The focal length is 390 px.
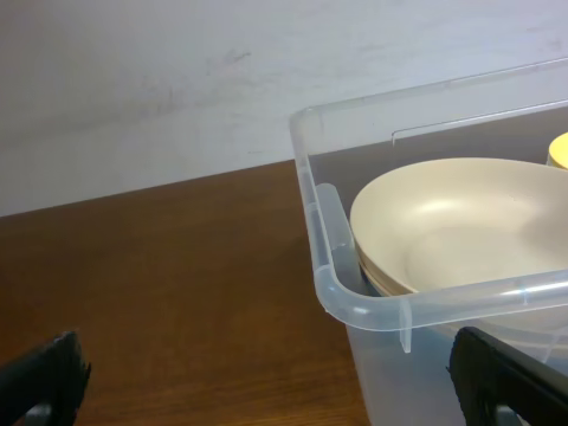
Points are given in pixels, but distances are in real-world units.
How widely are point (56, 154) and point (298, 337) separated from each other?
1.677ft

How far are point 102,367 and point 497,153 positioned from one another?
435 mm

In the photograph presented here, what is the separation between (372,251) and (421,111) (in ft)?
0.553

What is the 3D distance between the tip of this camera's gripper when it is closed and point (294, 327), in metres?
0.238

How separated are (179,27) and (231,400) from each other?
474 millimetres

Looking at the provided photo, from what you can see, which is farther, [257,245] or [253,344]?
[257,245]

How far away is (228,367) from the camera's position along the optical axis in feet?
0.986

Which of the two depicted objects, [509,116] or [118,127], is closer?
[509,116]

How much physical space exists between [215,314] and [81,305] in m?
0.159

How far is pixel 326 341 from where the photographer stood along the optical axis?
1.002ft

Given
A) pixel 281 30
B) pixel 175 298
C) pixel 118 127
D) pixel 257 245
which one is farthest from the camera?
pixel 118 127

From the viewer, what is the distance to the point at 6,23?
1.689 ft

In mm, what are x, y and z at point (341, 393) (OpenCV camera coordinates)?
(40, 125, 266)

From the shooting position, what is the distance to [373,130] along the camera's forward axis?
15.38 inches

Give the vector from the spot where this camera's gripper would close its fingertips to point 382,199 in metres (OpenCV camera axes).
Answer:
(0.088, -0.046, 0.237)

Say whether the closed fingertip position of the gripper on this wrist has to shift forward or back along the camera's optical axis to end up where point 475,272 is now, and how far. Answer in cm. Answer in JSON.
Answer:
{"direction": "forward", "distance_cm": 20.3}

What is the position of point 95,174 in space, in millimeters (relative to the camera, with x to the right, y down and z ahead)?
(-309, -63, 617)

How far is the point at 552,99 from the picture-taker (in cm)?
38.3

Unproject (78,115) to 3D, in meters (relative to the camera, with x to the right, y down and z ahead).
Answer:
(-0.313, -0.148, 0.573)

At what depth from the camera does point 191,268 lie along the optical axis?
42.1 cm

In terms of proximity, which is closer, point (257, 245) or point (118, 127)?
point (257, 245)

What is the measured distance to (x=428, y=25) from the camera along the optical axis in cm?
53.4

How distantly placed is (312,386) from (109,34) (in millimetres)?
520

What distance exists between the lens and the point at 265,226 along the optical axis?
465mm

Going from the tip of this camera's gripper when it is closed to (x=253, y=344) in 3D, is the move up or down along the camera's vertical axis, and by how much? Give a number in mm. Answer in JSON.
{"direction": "down", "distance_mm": 75}

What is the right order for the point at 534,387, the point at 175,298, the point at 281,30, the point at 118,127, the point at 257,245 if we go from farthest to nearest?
the point at 118,127 > the point at 281,30 > the point at 257,245 > the point at 175,298 > the point at 534,387

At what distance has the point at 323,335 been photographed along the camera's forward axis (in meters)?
0.311
